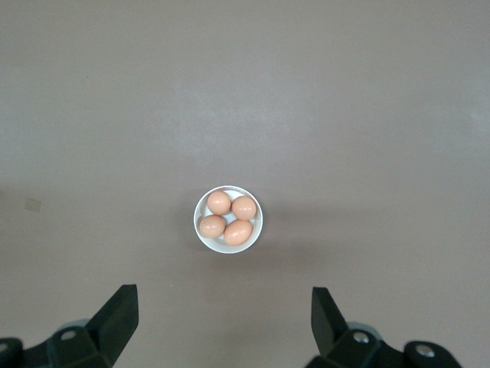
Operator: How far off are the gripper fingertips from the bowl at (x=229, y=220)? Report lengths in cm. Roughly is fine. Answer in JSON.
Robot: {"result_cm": 38}
